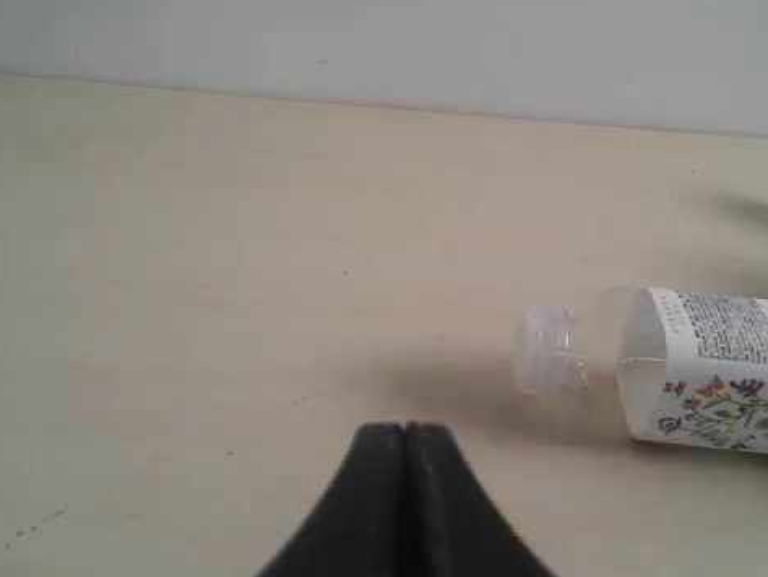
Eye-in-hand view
Q: How far in front of the tool tip does the flowered white label sit along the approach axis, ignoring sideways offset?
[1] 7.9 in
[2] 5.5 in
[3] 11.3 in
A: 1
Q: From the wrist camera, does the flowered white label show up left or right of the gripper?
[1] left
[2] right
A: 2
